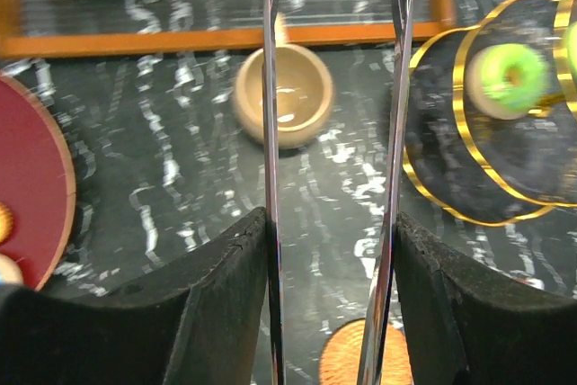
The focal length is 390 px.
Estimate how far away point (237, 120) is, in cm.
44.2
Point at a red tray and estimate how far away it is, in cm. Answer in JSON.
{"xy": [16, 155], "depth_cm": 40.0}
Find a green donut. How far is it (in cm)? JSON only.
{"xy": [513, 66], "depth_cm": 33.8}
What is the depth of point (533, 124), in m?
0.344
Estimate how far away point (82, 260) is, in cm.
40.4
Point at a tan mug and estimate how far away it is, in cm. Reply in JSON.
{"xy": [305, 79], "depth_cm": 39.5}
